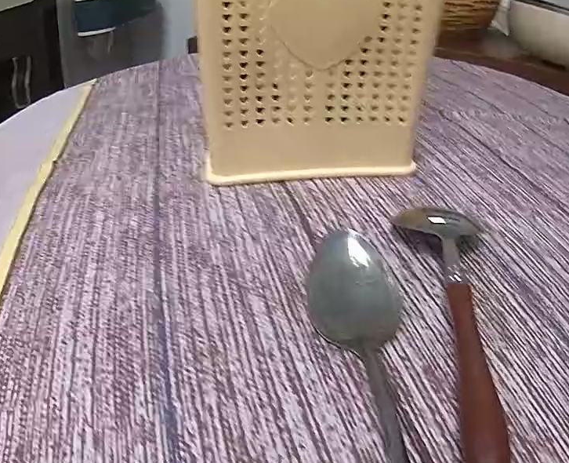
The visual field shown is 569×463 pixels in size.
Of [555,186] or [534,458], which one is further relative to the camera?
[555,186]

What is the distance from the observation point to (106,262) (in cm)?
23.1

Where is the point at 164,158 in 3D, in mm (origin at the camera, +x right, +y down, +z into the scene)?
(-86, -55, 338)

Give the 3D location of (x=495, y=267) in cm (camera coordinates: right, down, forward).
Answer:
(10.2, 1.5, 21.8)

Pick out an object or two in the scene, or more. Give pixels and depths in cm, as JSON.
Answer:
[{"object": "worktop", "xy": [109, 304], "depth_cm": 20.3}, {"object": "all-metal spoon", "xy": [356, 304], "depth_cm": 17.4}, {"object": "wooden-handled spoon", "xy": [465, 335], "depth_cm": 16.3}]

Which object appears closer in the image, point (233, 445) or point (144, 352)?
point (233, 445)

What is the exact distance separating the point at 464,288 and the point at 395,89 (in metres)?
0.14

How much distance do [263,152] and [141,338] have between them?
0.474 feet

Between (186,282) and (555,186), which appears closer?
(186,282)

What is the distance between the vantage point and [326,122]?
28.2cm

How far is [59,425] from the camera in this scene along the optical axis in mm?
147

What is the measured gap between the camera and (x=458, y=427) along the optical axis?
14.1cm

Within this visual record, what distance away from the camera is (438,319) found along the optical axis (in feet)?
0.61

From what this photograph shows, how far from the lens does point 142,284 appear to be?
21.3 centimetres

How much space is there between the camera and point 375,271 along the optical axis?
7.12 inches

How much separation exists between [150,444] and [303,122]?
0.655 ft

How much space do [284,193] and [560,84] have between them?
71.2 centimetres

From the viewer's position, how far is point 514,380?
0.16 m
